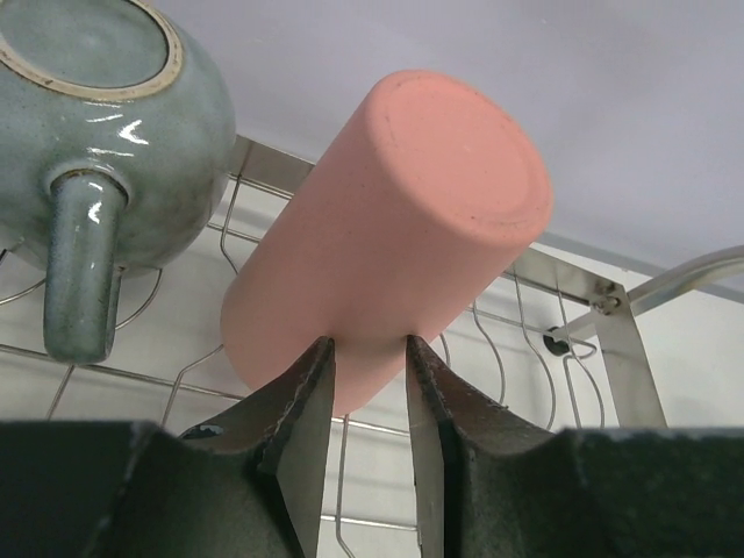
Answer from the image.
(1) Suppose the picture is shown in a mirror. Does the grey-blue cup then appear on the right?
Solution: yes
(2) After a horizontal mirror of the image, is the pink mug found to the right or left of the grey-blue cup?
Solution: left
